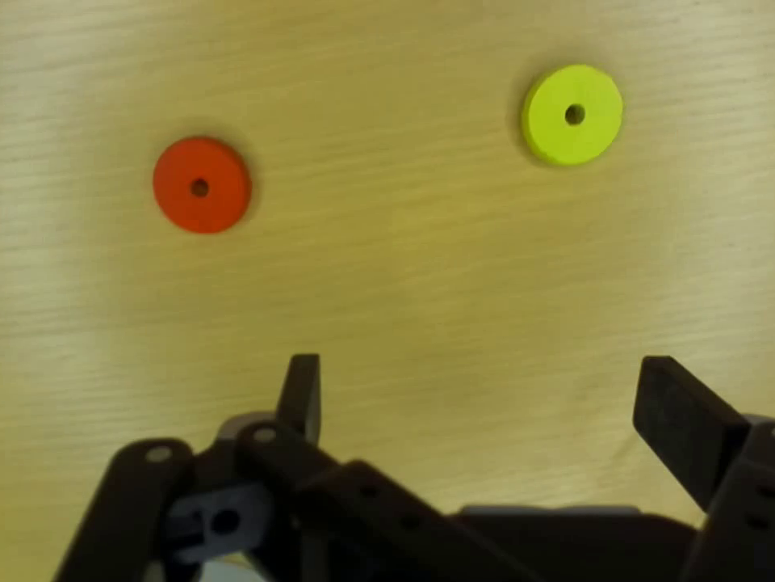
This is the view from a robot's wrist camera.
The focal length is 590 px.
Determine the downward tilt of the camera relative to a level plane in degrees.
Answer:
72
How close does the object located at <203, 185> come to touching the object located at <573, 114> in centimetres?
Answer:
11
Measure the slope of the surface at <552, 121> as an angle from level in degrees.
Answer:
3
